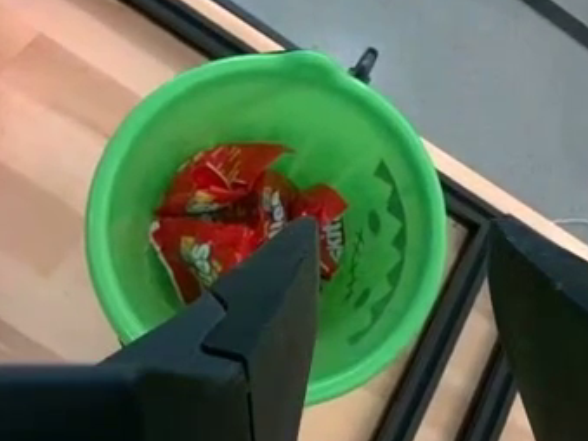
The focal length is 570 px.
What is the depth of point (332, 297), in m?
0.357
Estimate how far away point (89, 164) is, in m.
0.379
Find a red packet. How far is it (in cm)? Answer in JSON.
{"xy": [219, 174], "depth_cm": 31.4}
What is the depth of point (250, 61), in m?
0.287
